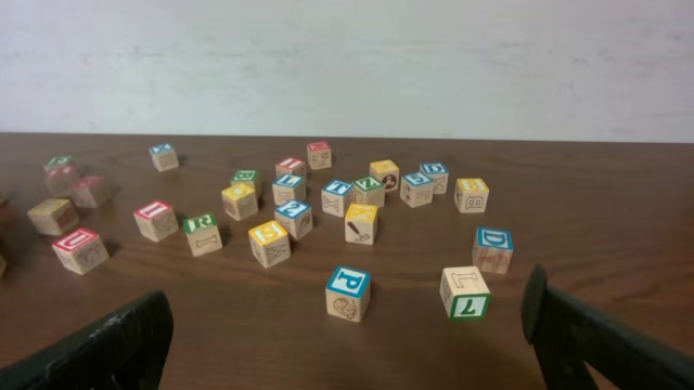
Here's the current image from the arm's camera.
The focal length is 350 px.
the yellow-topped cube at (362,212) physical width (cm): 3.3
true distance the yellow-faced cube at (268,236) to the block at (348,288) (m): 0.103
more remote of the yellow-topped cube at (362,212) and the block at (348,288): yellow-topped cube
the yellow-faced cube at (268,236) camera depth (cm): 34.3
